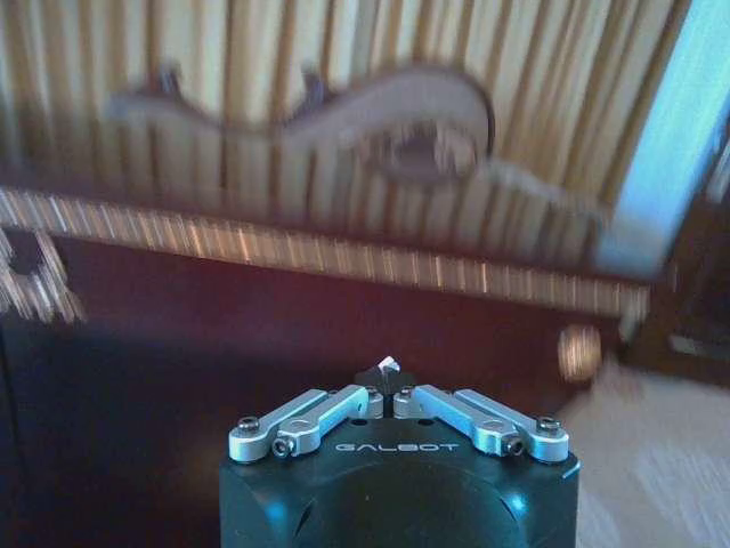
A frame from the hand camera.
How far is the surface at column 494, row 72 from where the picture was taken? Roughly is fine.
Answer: 233cm.
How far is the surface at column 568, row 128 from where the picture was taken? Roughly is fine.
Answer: 239cm.
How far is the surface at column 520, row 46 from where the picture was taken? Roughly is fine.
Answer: 227cm.
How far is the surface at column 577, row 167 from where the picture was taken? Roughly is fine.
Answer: 251cm.
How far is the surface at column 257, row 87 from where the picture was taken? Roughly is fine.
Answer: 233cm.
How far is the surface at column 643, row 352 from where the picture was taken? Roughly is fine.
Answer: 187cm.
